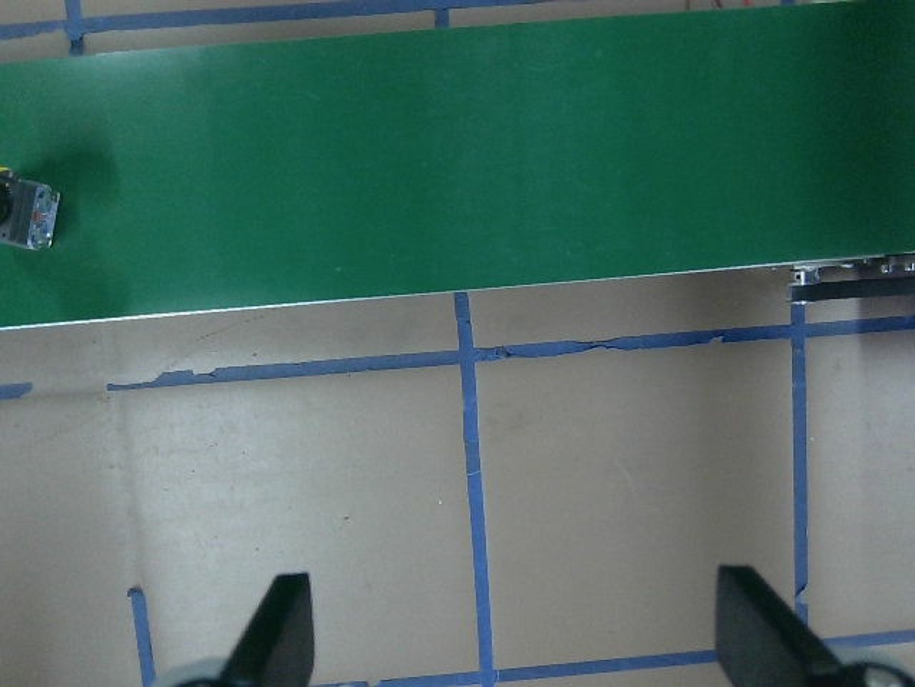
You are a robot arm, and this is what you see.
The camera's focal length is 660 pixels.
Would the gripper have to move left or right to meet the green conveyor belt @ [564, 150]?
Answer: right
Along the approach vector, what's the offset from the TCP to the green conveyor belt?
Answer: 244 mm
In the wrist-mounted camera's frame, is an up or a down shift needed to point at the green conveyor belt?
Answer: up
